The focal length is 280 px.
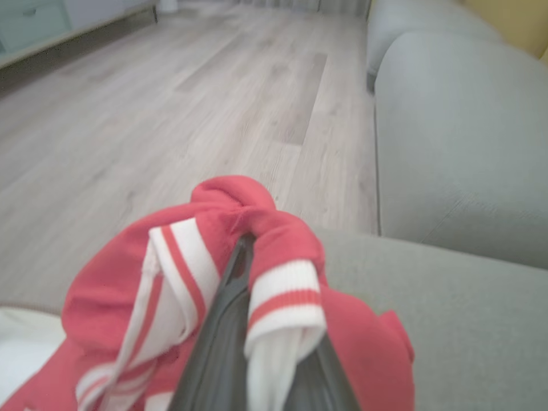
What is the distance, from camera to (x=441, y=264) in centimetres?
33.3

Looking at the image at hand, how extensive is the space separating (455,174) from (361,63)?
1687 mm

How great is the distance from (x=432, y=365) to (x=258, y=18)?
3.085 meters

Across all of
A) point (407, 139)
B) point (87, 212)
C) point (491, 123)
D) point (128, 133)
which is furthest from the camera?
point (128, 133)

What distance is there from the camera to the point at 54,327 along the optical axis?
466 millimetres

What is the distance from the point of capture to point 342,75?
5.763ft

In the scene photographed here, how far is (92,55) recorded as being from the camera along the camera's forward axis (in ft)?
5.815

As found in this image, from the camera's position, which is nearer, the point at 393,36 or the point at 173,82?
the point at 393,36

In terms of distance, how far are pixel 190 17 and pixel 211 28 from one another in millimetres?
429

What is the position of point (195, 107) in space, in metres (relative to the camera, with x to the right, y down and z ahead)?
(-0.378, -0.471, 1.342)

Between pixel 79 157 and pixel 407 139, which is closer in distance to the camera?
pixel 407 139

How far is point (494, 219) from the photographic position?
46.9cm

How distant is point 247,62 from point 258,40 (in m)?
0.512

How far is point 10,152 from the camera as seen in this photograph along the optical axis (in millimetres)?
1020

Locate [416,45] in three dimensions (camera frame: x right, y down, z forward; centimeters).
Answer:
(52.3, -58.7, 105.5)

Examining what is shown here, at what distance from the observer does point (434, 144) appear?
1.973 ft

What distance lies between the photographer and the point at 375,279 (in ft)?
1.008
